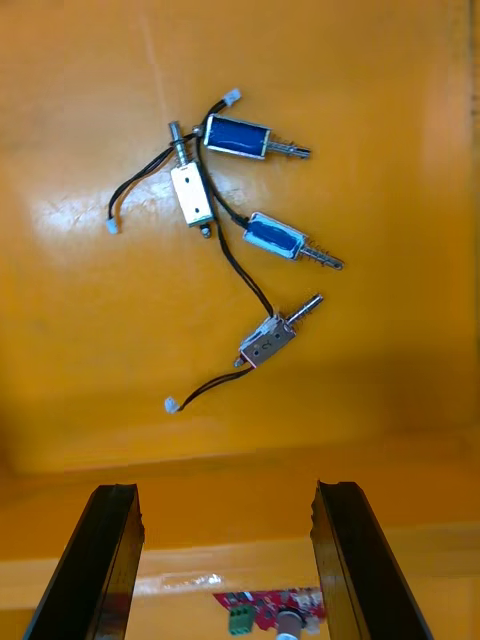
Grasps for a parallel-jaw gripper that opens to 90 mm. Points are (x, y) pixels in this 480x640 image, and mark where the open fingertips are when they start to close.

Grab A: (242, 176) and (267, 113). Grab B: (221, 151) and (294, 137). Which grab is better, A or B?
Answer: A

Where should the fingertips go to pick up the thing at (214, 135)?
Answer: [[250, 182], [265, 105]]

